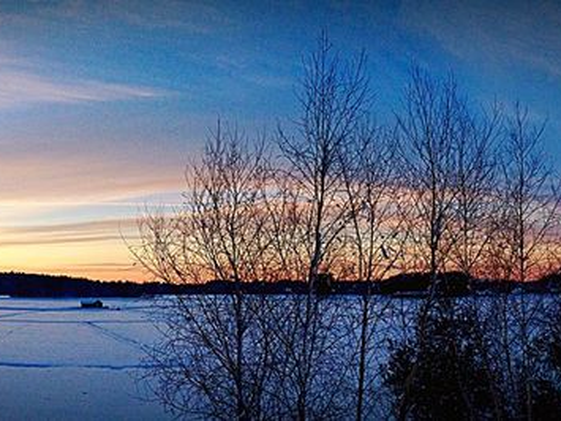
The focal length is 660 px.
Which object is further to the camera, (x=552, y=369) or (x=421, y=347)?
(x=552, y=369)

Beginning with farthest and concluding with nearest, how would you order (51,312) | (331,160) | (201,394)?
(51,312)
(201,394)
(331,160)

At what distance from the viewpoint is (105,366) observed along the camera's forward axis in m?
19.5

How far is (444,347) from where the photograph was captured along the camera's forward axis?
11.7 m

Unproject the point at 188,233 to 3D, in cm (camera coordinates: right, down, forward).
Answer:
(-161, 40, 1142)

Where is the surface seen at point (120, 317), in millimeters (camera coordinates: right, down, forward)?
(-10405, 6985, 41828)

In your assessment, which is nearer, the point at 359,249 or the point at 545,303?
the point at 359,249

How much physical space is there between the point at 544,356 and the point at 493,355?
3.20 m

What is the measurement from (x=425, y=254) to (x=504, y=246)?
4.93 feet

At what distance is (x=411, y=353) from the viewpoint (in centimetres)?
1165

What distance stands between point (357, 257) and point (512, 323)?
294 cm

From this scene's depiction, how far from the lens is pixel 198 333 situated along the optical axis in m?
11.2

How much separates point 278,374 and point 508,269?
4.24 meters

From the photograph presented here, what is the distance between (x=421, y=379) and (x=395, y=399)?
798 millimetres

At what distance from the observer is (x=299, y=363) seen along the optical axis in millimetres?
10260

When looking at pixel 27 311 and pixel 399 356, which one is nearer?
pixel 399 356

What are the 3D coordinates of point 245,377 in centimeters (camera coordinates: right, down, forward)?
(-60, 283, 1117)

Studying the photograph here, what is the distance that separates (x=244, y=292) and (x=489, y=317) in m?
4.06

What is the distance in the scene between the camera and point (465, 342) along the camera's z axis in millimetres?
12018

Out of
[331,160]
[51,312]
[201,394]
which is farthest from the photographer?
[51,312]

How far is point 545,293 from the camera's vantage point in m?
12.4

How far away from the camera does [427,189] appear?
11131 millimetres

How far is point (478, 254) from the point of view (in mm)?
11506
